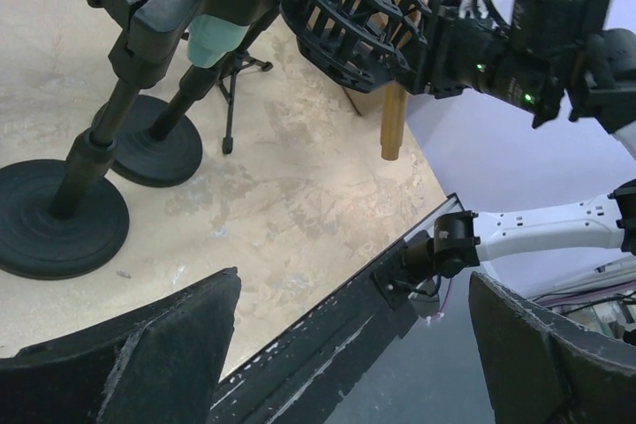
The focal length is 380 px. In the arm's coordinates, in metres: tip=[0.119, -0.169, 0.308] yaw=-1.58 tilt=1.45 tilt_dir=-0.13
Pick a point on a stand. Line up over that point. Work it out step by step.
Stand: pixel (61, 208)
Going straight down, the gripper lands at: (129, 373)
Gap right in the image: about -0.097 m
Gap up in the image: about 0.111 m
Image right, in the arm's axes = (cos(yaw), sin(yaw)) = (cos(-1.58), sin(-1.58)) = (-0.009, -1.000)
Image up, in the arm's axes = (-sin(yaw), cos(yaw)) = (1.000, -0.009)
Move = gap right * image right + gap up * image up = -0.097 * (-0.009, -1.000) + 0.111 * (1.000, -0.009) = (0.112, 0.096) m
New position = tip + move = (0.119, -0.169) + (0.112, 0.096) = (0.231, -0.073) m
Length of the move = sqrt(0.112^2 + 0.096^2) = 0.148 m
Lined up to begin with (within 0.02 m)? 0.148 >= 0.02, so no
